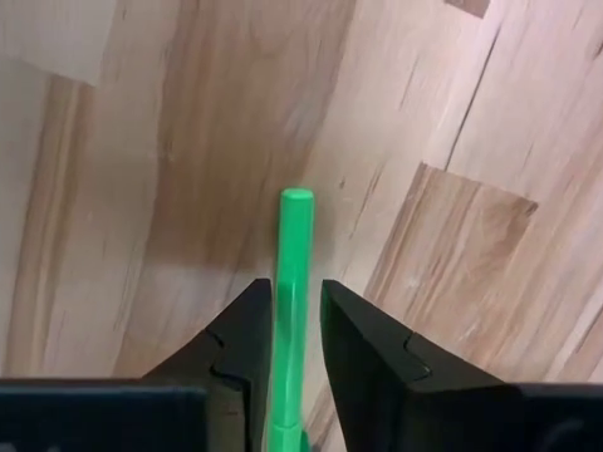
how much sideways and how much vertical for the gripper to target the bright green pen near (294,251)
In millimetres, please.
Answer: 2 left and 10 up
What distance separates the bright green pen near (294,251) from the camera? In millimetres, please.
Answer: 115
